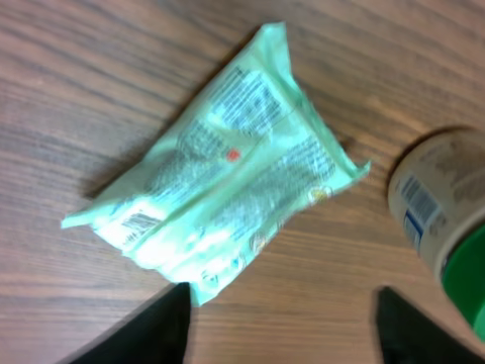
What's the approach-axis offset to the green packet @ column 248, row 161 from the fingertips? Use inches. Roughly is fine.
Answer: ~2 inches.
gripper has to go left to reach the green packet? (yes/no)
Answer: Yes.
